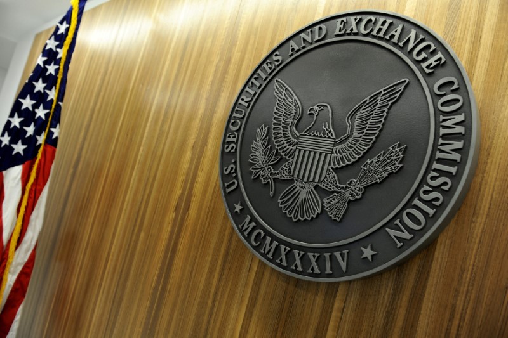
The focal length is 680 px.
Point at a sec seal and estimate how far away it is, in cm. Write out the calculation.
Position in the image: (349, 146)
Edges: (265, 262), (431, 32)
Apparent span = √((431 - 265)² + (262 - 32)²) = 284 px
Real span ≈ 88.0 cm
Distance = focal length · real span / apparent span = 680 · 88.0 / 284 = 210.7 cm
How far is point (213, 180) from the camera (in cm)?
257.9
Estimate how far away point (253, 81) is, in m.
2.487
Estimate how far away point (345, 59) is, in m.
2.187
